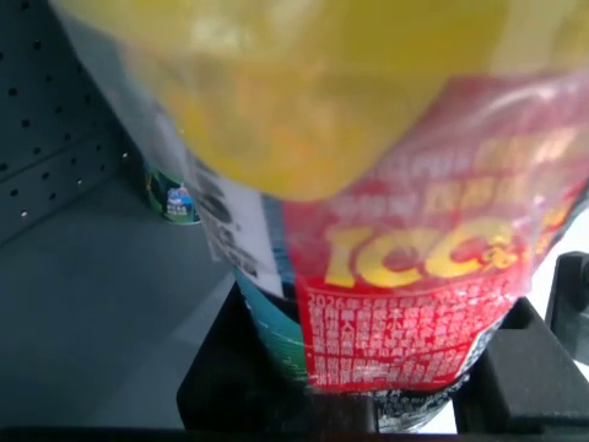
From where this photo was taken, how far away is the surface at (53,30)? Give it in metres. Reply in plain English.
The camera sees the surface at (53,30) at a depth of 0.265 meters.
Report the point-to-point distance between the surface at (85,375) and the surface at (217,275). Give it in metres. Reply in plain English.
A straight line from the surface at (85,375) to the surface at (217,275) would be 0.115 meters long.
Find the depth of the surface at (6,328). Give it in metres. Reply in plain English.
The distance from the camera to the surface at (6,328) is 0.271 meters.
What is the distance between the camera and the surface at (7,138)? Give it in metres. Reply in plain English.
The distance from the camera to the surface at (7,138) is 0.273 meters.
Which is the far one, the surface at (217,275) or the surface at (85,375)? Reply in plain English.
Between the surface at (217,275) and the surface at (85,375), the greater distance from the camera belongs to the surface at (217,275).
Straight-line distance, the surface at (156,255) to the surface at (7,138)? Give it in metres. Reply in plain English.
The Euclidean distance from the surface at (156,255) to the surface at (7,138) measures 0.125 meters.
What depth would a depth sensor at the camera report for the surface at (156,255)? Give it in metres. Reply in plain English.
The estimated depth of the surface at (156,255) from the camera is 0.335 meters.
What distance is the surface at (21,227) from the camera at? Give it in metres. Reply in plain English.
The estimated depth of the surface at (21,227) from the camera is 0.313 meters.
